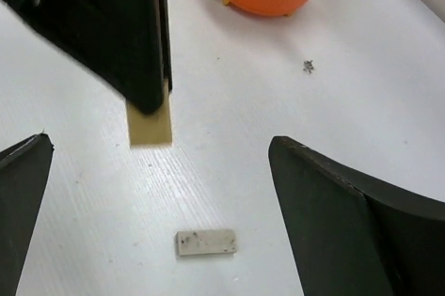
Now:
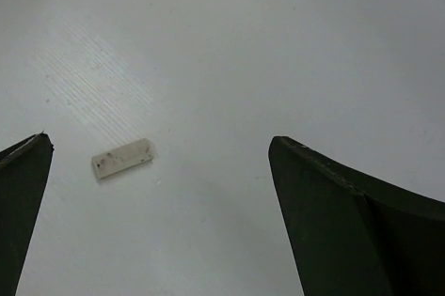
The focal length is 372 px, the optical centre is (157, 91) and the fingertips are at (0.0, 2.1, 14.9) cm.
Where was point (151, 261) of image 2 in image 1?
out of view
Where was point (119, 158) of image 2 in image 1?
[204, 241]
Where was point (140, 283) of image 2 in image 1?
out of view
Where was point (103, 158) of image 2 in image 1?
[189, 236]
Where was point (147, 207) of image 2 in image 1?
out of view
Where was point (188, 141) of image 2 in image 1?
[274, 246]
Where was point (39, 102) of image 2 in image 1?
[141, 164]
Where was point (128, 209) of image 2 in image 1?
out of view
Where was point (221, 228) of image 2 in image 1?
out of view
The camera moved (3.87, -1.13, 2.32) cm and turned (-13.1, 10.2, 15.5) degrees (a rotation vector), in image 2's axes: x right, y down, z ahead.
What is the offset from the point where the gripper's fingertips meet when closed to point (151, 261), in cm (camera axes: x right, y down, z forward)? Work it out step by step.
Match in image 1: out of view, so can't triangulate
Depth by eye ≈ 31.5 cm
Right of the camera = (x - centre x) · depth / focal length = (151 - 157) · 31.5 / 372 = -0.5 cm
Down from the camera = (y - centre y) · depth / focal length = (261 - 91) · 31.5 / 372 = 14.4 cm
Offset = (right, down, depth) - fingertips = (-0.5, 14.4, 31.5) - (0.0, 2.1, 14.9) = (-0.5, 12.3, 16.6) cm
Between the fingers? no
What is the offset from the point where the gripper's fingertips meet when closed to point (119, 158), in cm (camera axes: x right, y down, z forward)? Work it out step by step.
Match in image 1: (204, 241)
Lens distortion: small
With the camera's turn undone = (204, 241) rotated by (13.1, -10.2, -15.5) degrees = (162, 141)
Shift in x = 162 - 119 = 43 px
Pixels from centre = 162 - 157 = 5 px
Depth = (focal length · move right - pixels from centre · move ahead) / shift = (372 · 3.87 - 5 · 2.32) / 43 = (1439.64 - 11.6) / 43 = 1428.04 / 43 = 33.2 cm
Right of the camera = (x - centre x) · depth / focal length = (119 - 157) · 33.2 / 372 = -3.4 cm
Down from the camera = (y - centre y) · depth / focal length = (158 - 91) · 33.2 / 372 = 6.0 cm
Offset = (right, down, depth) - fingertips = (-3.4, 6.0, 33.2) - (0.0, 2.1, 14.9) = (-3.4, 3.9, 18.3) cm
Between the fingers? no
